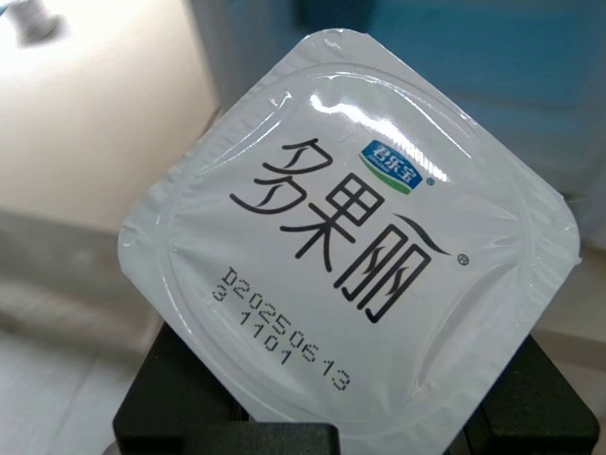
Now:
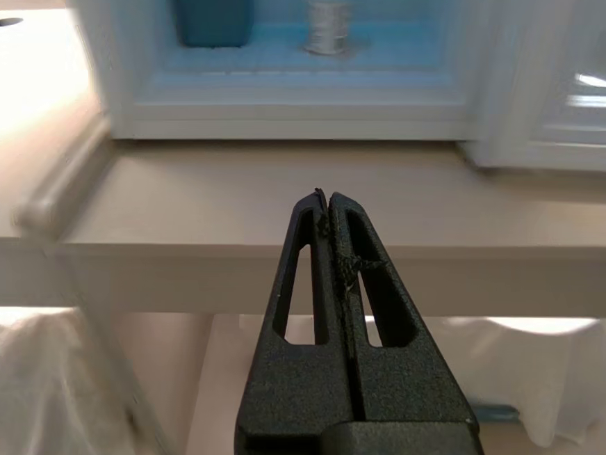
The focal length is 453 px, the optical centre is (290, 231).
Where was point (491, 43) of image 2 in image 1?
out of view
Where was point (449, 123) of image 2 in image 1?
[559, 181]
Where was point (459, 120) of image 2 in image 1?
[571, 181]
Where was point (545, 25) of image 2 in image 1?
out of view
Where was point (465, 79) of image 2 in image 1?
[589, 146]
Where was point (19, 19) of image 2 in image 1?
out of view
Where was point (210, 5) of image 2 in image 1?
out of view
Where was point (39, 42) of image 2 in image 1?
out of view
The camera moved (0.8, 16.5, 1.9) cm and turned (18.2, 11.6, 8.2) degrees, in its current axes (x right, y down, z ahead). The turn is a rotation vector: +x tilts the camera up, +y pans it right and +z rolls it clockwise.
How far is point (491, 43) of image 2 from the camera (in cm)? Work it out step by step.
In image 1: out of view, so can't triangulate
Depth by eye ≈ 36.1 cm
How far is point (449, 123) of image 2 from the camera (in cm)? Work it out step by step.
In image 1: (559, 181)
Lens distortion: small
Corrected for the turn = (559, 181) rotated by (-18.2, -11.6, -8.2) degrees = (448, 296)
Disparity in y = 296 − 123 = 173 px
Pixels from centre = 296 − 231 = 65 px
Depth = (focal length × move down − pixels from centre × move ahead) ÷ disparity = (453 × 16.5 − 65 × 1.9) ÷ 173 = (7474.5 − 123.5) ÷ 173 = 7351 ÷ 173 = 42.5 cm
